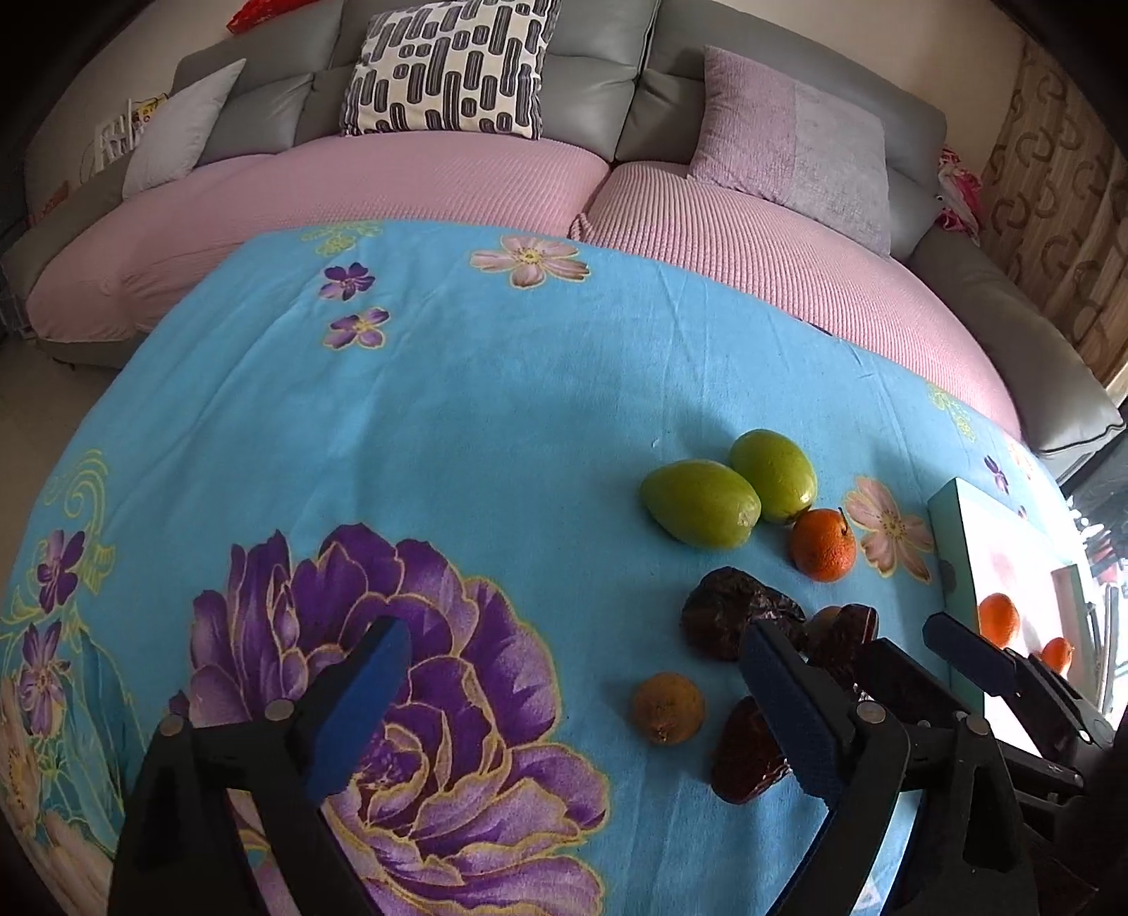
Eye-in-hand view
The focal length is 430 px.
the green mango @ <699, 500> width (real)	4 centimetres
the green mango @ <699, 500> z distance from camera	17 centimetres
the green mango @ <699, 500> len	5 centimetres
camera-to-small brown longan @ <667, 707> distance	13 centimetres
